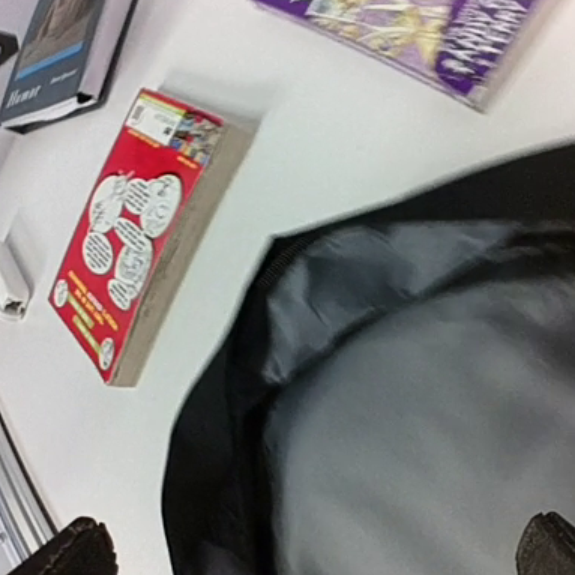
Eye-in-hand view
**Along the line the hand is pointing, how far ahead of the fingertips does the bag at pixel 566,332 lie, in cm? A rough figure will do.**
11 centimetres

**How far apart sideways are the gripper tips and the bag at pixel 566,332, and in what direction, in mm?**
100 millimetres to the right

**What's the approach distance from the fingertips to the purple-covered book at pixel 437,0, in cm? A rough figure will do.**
23 centimetres

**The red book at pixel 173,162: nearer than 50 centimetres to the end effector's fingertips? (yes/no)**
Yes

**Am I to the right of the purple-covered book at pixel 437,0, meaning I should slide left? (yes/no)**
No

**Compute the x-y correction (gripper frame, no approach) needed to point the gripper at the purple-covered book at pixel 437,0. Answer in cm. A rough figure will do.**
6 centimetres to the right, then 12 centimetres up

